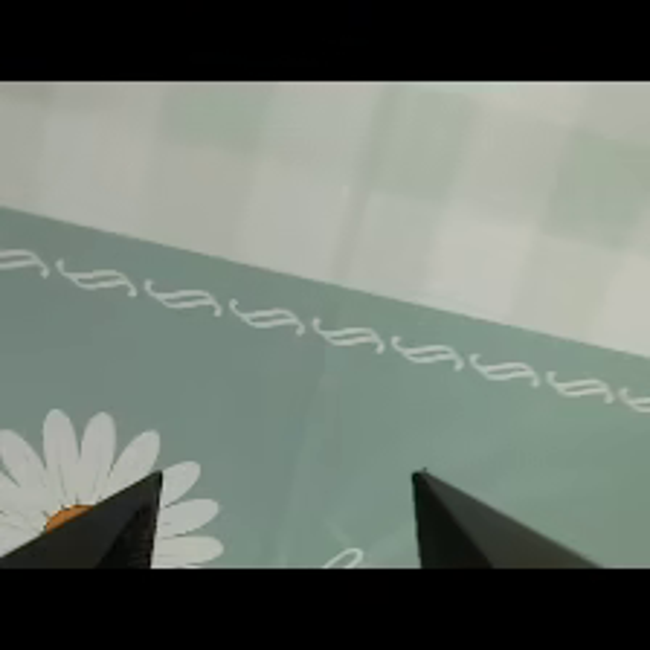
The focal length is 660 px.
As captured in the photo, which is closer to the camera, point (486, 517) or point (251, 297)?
point (486, 517)

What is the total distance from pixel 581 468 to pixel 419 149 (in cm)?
16.8

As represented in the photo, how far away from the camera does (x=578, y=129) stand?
0.280m

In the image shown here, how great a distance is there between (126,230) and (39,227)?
0.036 meters

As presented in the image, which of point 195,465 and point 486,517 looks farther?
point 195,465

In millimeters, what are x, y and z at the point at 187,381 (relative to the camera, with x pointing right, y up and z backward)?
(-42, -9, -297)

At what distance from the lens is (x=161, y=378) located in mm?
296

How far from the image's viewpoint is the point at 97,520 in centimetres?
15.5

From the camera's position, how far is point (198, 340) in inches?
11.53

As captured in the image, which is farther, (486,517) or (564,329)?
(564,329)

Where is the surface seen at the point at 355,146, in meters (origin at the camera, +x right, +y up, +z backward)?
(0.031, 0.090, -0.278)

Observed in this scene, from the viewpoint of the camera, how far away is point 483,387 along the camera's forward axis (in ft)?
1.004

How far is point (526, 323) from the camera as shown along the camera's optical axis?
0.300 meters

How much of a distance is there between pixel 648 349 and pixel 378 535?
0.151 m

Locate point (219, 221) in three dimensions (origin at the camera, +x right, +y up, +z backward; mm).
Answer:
(-27, 59, -282)

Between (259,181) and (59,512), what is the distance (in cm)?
17.4

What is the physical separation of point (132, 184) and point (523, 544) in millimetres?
209

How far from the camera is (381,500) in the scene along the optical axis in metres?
0.315

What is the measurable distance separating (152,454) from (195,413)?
28 mm

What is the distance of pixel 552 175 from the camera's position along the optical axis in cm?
28.5

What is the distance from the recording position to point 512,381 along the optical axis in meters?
0.306
